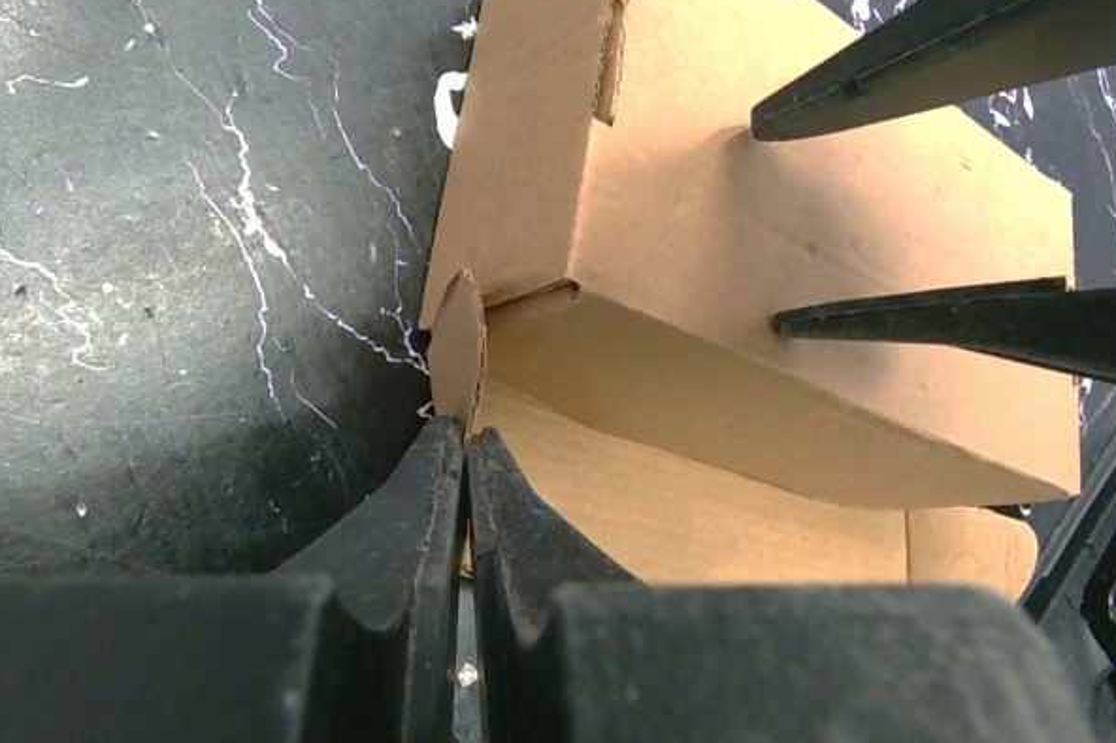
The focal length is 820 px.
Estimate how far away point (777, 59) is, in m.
0.17
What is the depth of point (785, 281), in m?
0.16
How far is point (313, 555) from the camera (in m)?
0.09
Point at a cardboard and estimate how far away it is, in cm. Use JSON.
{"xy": [643, 229], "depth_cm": 14.1}
